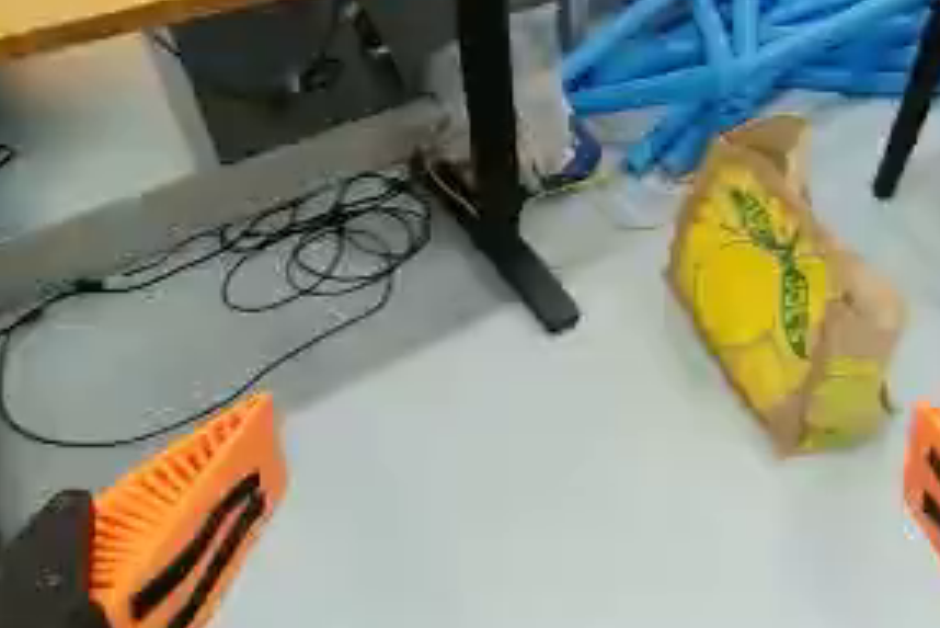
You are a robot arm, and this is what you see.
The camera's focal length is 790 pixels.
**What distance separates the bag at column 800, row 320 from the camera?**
116.2 centimeters.

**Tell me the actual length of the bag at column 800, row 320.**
49.6 centimeters.

